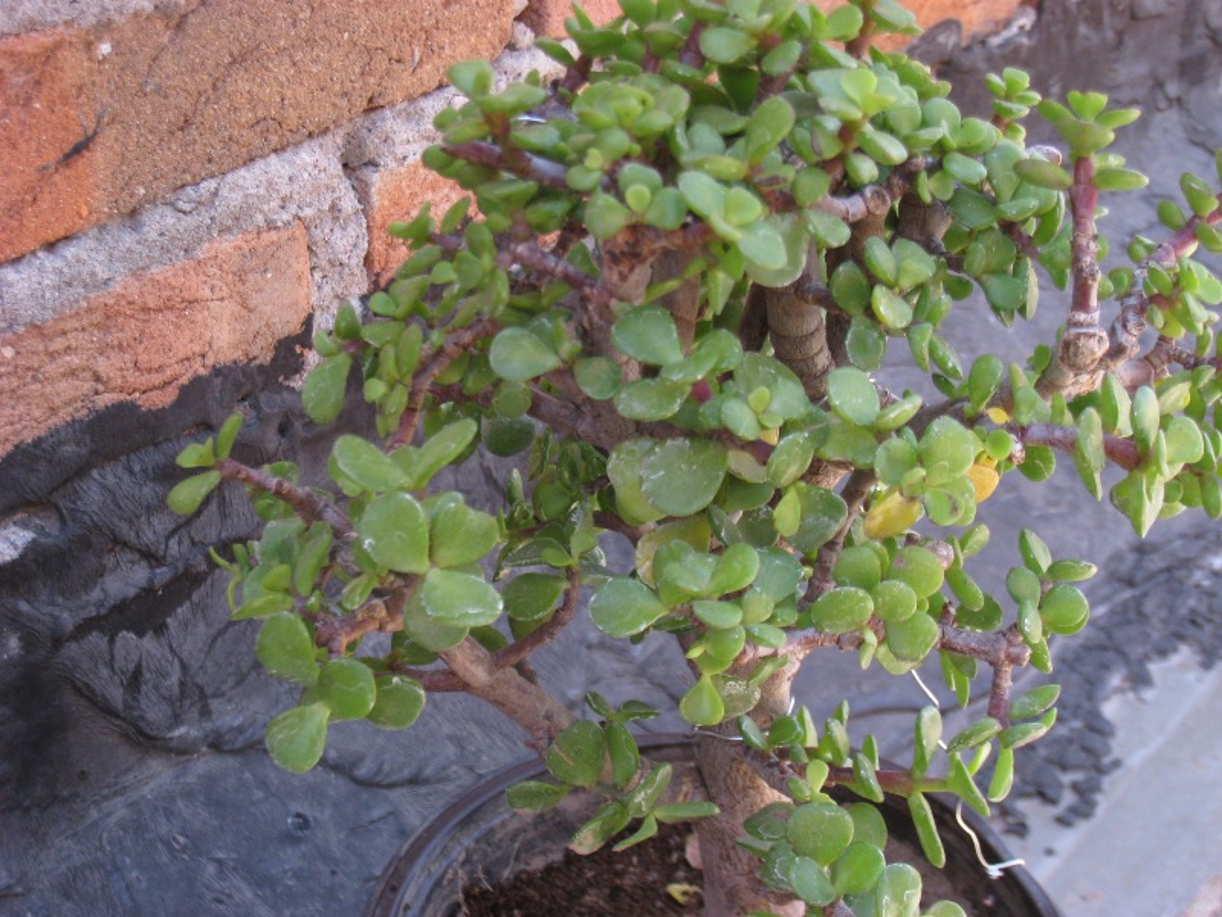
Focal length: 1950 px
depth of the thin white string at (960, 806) 881 mm
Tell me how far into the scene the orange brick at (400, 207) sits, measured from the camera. 1007 mm
